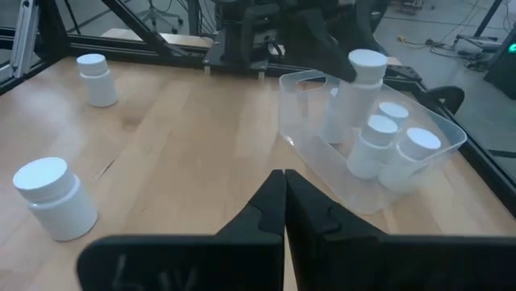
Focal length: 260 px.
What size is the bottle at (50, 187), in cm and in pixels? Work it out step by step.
Actual size ≈ 7.7 cm
Opposite edges: (33, 161), (81, 235)
Size in pixels = √((81 − 33)² + (235 − 161)²) = 88 px
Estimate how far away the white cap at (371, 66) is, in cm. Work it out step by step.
Actual size ≈ 3.1 cm
Opposite edges: (353, 66), (386, 66)
Size in pixels = 386 − 353 = 33 px
Depth = focal length × actual size ÷ size in pixels = 260 × 3.1 ÷ 33 = 24.4 cm
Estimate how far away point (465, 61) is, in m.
3.306
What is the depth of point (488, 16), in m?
3.736
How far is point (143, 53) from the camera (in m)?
0.521
